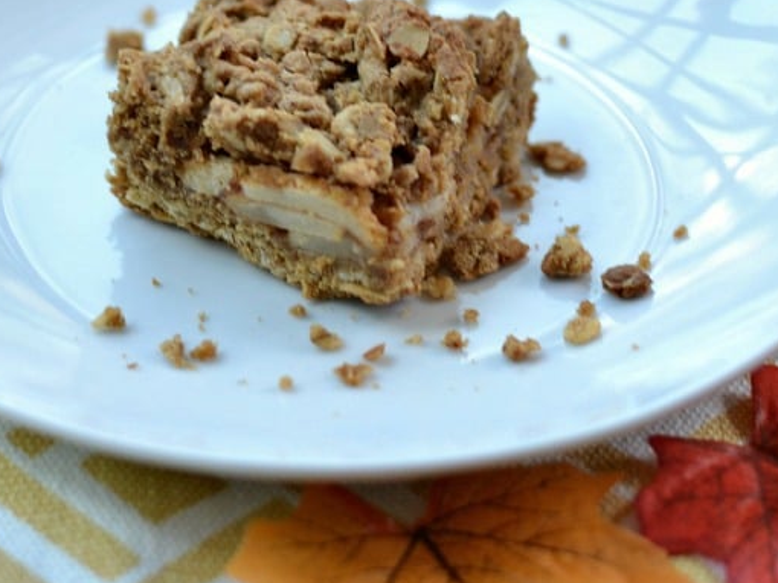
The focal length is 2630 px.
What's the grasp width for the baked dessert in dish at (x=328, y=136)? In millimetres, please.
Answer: 73 mm
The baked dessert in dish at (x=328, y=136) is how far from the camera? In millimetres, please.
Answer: 456 mm
